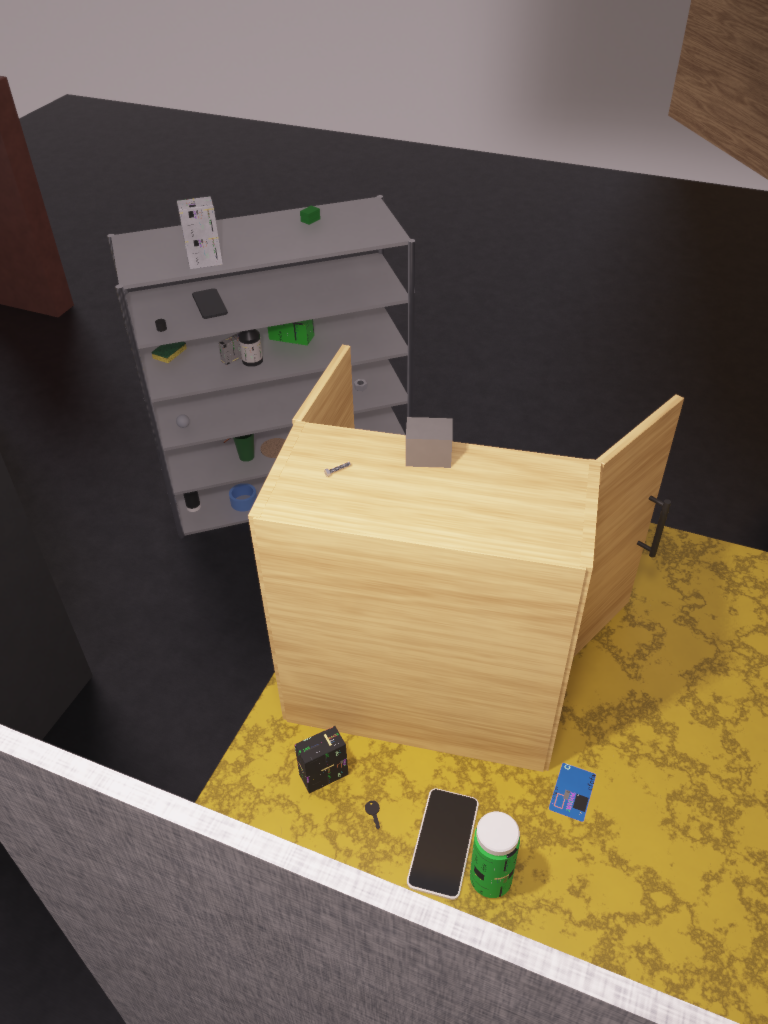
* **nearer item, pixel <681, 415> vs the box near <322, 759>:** box near <322, 759>
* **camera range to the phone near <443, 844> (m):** 1.3
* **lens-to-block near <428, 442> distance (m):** 1.2
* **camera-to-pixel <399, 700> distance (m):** 1.3
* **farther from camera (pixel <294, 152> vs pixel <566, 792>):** pixel <294, 152>
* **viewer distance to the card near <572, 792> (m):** 1.3
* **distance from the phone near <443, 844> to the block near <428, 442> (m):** 0.6
